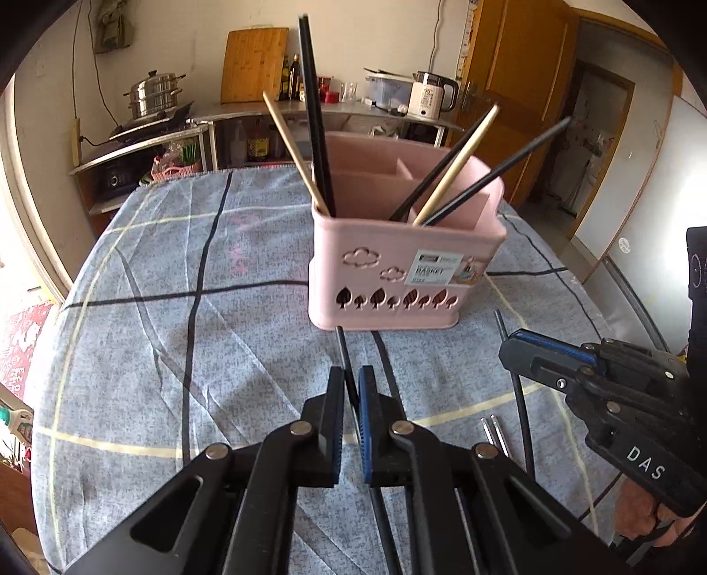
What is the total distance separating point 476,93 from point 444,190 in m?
1.39

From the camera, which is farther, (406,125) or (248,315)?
(406,125)

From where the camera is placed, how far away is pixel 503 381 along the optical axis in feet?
0.71

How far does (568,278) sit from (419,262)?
343 mm

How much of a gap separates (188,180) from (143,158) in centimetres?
90.6

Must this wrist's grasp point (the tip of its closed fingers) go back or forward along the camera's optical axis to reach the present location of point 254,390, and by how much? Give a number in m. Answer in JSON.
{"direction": "forward", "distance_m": 0.056}

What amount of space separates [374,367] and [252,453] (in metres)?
0.15

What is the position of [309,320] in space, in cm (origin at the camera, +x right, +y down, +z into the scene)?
(-3.6, 1.4, 24.1)

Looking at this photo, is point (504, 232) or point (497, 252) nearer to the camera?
point (504, 232)

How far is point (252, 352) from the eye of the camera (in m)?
0.21

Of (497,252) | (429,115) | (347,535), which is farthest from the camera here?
(429,115)

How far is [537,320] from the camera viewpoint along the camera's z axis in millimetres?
268

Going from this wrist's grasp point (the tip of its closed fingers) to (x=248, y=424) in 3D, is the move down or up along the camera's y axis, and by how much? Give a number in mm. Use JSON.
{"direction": "down", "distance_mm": 50}

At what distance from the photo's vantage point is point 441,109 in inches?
37.27

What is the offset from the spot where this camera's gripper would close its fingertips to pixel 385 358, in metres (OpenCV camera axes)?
(0.030, 0.010, 0.089)

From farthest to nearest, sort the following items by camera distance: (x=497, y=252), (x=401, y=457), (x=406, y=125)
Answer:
(x=406, y=125), (x=497, y=252), (x=401, y=457)

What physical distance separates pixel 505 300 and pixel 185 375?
1.108 feet

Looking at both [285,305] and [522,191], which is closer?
[285,305]

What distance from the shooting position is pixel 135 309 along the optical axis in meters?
0.21

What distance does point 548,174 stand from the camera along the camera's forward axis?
2316mm

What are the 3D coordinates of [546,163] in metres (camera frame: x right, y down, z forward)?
(2.264, -1.608, 2.192)

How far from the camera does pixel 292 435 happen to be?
7.5 centimetres

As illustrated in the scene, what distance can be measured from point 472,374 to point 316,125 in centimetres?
23.0

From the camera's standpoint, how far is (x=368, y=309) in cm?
22.8

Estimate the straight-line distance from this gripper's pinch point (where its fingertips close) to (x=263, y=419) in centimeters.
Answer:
9.0

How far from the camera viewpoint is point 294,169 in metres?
0.44

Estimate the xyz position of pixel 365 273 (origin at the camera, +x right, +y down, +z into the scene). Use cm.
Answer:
(1.1, -2.2, 19.5)
